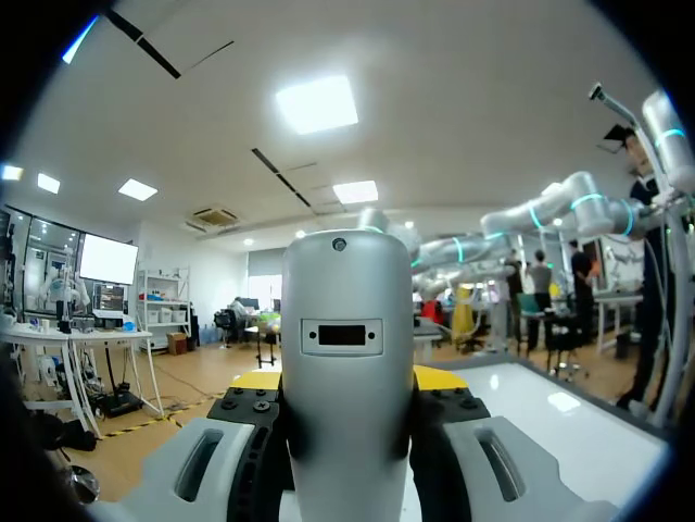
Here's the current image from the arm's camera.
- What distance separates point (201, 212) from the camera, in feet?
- 11.1 feet
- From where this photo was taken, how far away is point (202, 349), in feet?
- 12.2 feet
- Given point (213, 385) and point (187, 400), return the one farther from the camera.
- Point (213, 385)
